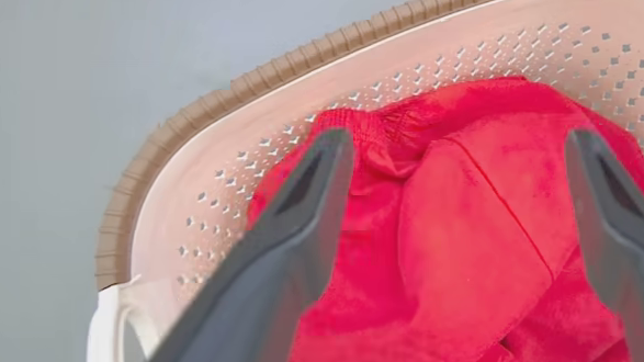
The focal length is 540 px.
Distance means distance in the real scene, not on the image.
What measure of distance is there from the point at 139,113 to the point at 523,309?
10.87 inches

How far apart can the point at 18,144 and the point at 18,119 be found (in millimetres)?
17

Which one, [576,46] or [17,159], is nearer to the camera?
[576,46]

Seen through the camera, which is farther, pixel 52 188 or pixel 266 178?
pixel 52 188

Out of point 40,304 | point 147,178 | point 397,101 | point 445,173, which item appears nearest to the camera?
point 147,178

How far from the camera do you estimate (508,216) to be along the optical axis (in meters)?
0.24

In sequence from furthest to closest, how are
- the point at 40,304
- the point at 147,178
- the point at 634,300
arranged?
the point at 40,304, the point at 147,178, the point at 634,300

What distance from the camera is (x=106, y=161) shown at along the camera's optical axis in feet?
1.25

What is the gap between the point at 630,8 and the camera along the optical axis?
23.3cm

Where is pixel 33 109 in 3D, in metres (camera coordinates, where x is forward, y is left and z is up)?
(0.391, 0.186, 0.049)

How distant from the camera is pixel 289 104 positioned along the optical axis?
251 mm

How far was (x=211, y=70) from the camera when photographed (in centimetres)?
38.5

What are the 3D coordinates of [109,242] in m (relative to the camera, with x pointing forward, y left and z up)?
(0.215, 0.075, -0.021)

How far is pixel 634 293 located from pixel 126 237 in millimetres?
186

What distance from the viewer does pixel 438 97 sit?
0.980 ft

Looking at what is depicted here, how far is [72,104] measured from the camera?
1.277ft

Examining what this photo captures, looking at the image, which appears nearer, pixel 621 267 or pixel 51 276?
pixel 621 267

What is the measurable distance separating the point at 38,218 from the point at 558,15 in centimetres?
33.7

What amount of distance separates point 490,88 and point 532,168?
61mm

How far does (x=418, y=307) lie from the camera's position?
241 millimetres

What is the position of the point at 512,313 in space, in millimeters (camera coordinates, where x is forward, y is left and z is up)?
(239, -86, -61)

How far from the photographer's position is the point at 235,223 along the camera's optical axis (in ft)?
0.98

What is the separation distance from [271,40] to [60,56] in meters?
0.14
